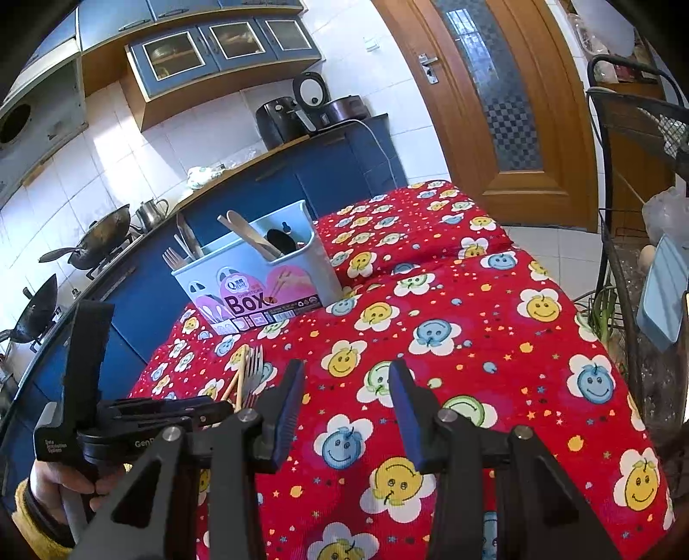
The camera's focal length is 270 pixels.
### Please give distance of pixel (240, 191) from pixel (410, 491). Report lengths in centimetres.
92.1

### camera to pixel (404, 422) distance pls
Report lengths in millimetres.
88

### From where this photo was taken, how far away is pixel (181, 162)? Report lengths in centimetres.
101.0

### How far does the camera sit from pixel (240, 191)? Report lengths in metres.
0.800

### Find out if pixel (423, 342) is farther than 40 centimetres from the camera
No.

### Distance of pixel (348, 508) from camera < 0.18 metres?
Yes.

